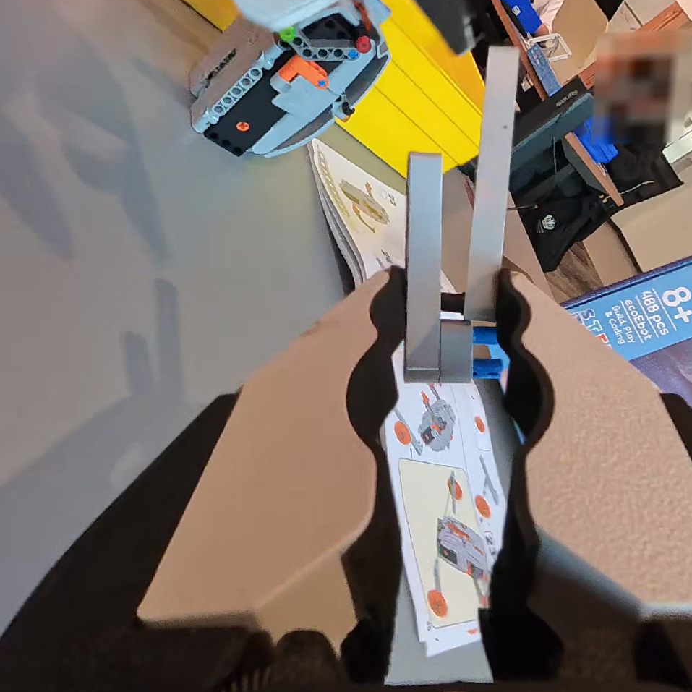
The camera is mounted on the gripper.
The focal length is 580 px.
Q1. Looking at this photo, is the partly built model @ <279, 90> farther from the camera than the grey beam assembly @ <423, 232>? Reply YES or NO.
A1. YES

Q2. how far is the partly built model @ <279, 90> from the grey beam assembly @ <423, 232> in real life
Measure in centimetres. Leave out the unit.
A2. 23.4

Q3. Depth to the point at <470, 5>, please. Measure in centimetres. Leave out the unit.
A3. 276.8

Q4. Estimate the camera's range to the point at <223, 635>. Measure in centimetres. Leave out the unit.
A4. 6.7

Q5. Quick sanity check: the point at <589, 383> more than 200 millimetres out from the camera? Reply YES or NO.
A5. NO

